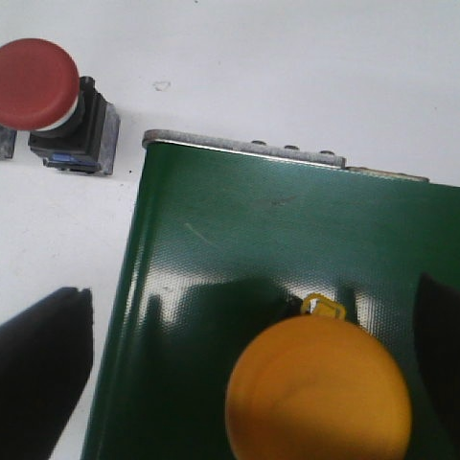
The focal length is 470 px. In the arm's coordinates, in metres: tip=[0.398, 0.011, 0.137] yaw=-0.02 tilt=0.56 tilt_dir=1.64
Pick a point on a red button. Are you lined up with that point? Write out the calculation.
Red button: at (29, 80)
Spot straight below the gripper: (252, 344)
Offset right in the image ≈ -0.090 m
Offset up in the image ≈ 0.092 m
Image right, in the arm's axes = (cos(yaw), sin(yaw)) = (cos(-0.02), sin(-0.02)) = (1.000, -0.020)
Image up, in the arm's axes = (-sin(yaw), cos(yaw)) = (0.020, 1.000)
Move = offset right * image right + offset up * image up = -0.090 * (1.000, -0.020) + 0.092 * (0.020, 1.000) = (-0.088, 0.094) m
Target = tip + move = (0.398, 0.011) + (-0.088, 0.094) = (0.310, 0.105) m
Distance to move = sqrt((-0.088)^2 + 0.094^2) = 0.129 m
Lined up (within 0.02 m)? 0.129 >= 0.02, so no
